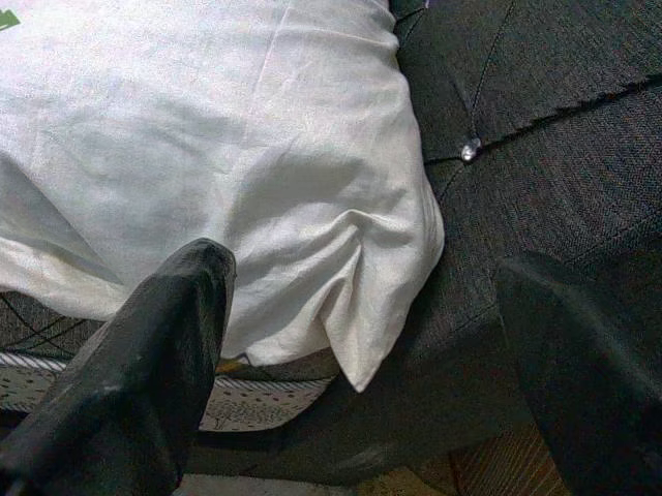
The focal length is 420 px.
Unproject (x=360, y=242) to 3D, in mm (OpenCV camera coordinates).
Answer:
(18, 0, 258)

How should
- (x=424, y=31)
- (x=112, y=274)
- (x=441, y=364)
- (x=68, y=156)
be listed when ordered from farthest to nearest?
(x=424, y=31) → (x=441, y=364) → (x=112, y=274) → (x=68, y=156)

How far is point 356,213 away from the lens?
250 mm

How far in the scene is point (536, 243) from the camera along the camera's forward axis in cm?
23.1

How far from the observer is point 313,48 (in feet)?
0.904

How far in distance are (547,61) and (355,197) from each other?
148 mm

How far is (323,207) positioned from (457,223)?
10.7 centimetres

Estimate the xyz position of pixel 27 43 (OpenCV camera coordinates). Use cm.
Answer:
(-16.4, -10.7, 22.9)

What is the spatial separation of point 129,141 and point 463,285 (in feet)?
0.702

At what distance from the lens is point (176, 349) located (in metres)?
0.064

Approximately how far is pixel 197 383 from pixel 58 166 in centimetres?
19.8

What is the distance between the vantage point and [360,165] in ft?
0.795

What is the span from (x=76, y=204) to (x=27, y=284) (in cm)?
6.3

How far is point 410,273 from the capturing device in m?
0.258

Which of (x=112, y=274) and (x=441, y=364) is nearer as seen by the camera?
(x=112, y=274)

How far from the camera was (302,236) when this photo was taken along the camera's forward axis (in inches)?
9.67

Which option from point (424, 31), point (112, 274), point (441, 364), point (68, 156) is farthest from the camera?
point (424, 31)

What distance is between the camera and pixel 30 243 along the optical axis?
0.249 meters

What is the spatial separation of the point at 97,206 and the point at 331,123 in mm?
137

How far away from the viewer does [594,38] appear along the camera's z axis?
0.232 metres

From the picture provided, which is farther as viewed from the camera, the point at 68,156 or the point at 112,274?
the point at 112,274

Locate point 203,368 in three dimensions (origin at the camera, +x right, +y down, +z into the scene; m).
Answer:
(-0.024, 0.024, 0.078)

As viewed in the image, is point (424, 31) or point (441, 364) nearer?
point (441, 364)
